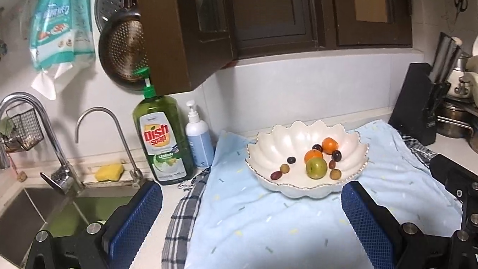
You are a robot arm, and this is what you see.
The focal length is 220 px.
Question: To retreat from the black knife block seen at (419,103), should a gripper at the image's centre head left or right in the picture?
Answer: left

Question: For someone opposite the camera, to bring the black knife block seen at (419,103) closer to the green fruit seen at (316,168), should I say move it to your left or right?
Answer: right

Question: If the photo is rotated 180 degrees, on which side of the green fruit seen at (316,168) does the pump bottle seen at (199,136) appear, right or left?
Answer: right

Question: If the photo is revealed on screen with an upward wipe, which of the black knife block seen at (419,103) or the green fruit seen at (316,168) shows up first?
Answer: the green fruit

